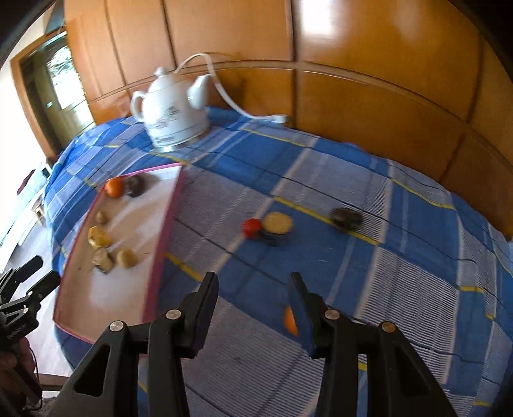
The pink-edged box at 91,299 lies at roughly 7.9 inches from the camera.
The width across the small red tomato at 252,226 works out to 1.0 inches.
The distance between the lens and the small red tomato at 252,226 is 9.4 inches.
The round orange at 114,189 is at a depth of 12.1 inches.
